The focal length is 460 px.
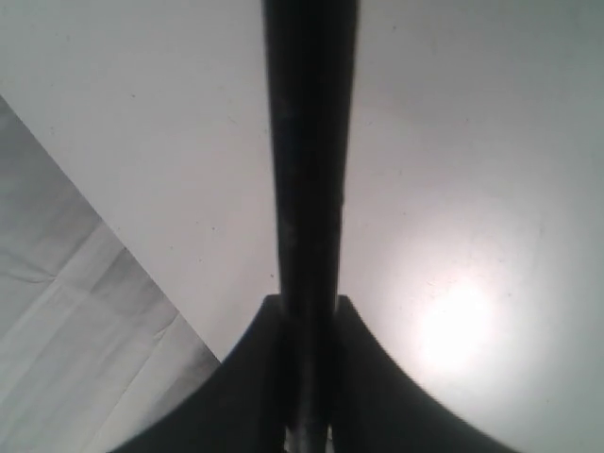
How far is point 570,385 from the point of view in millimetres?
198

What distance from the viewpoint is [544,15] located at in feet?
0.301

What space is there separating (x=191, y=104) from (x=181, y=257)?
0.695ft

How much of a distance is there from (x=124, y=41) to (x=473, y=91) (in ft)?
0.425

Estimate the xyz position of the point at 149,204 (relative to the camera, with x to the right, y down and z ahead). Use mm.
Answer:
(-101, -1, 310)

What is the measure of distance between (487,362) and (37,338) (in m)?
0.456

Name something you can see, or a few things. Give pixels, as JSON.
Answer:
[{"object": "brush", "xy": [310, 141]}]

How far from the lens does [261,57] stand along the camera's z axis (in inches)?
5.64

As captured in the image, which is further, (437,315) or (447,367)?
(447,367)

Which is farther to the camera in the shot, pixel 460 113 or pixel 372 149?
pixel 372 149

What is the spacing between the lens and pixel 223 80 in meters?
0.162

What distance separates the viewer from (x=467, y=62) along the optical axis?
0.108 meters

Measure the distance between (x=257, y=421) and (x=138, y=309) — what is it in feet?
1.998

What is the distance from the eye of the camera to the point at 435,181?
14.5 centimetres

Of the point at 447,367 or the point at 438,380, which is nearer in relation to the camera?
the point at 447,367

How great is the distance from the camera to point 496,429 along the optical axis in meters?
0.289

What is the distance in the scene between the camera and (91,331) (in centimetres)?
56.1

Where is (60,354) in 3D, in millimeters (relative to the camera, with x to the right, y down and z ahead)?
(-272, 169, 531)
